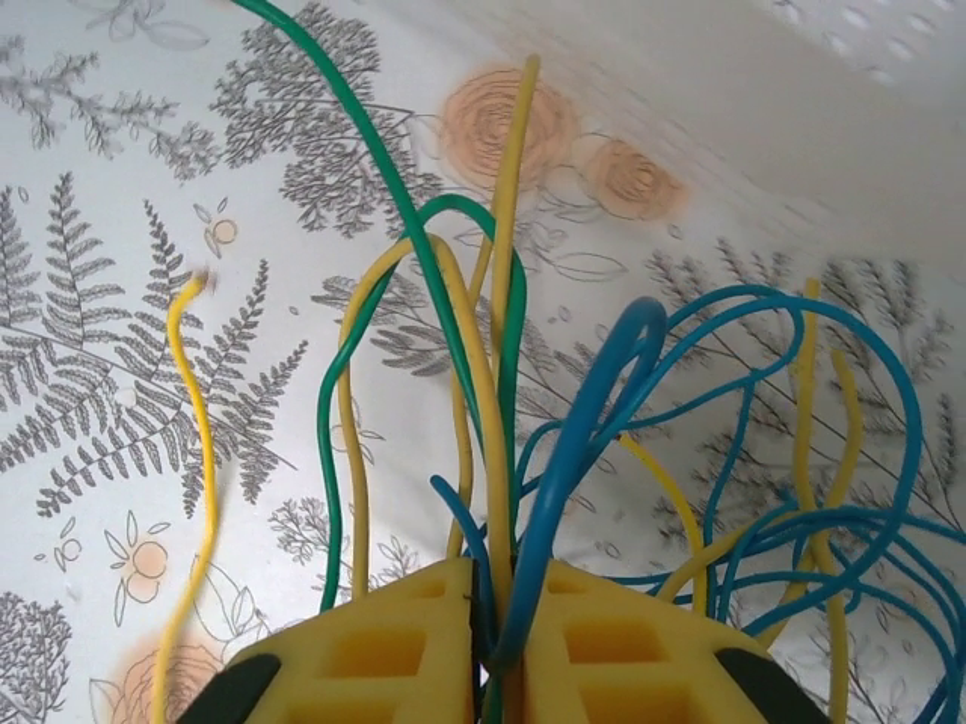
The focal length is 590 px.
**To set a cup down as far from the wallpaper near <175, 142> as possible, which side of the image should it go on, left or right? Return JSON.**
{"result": "right"}

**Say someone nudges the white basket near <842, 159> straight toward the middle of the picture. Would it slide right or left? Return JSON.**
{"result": "left"}

